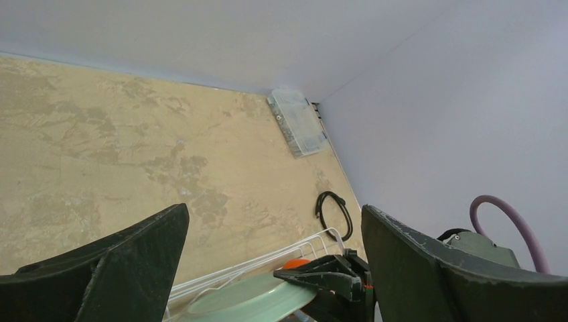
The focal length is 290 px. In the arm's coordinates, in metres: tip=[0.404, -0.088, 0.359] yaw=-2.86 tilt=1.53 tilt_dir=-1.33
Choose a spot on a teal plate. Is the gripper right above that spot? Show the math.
Teal plate: at (261, 298)
Going straight down, the gripper lands at: (91, 314)
Gap right in the image: about 0.111 m
Gap up in the image: about 0.002 m
Image right, in the arm's axes = (cos(yaw), sin(yaw)) = (cos(-2.86), sin(-2.86)) = (-0.961, -0.278)
Image up, in the arm's axes = (-sin(yaw), cos(yaw)) = (0.278, -0.961)
Move = gap right * image right + gap up * image up = 0.111 * (-0.961, -0.278) + 0.002 * (0.278, -0.961) = (-0.106, -0.033) m
Target = tip + move = (0.404, -0.088) + (-0.106, -0.033) = (0.298, -0.121) m
Distance to move = sqrt((-0.106)^2 + (-0.033)^2) = 0.111 m
Lined up (within 0.02 m)? 0.111 >= 0.02, so no
